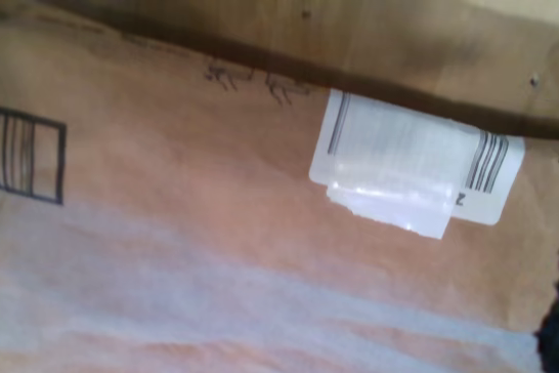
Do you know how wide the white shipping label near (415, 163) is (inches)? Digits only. 1.7
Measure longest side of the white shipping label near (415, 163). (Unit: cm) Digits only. 7.7
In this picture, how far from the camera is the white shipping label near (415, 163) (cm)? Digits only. 24.2
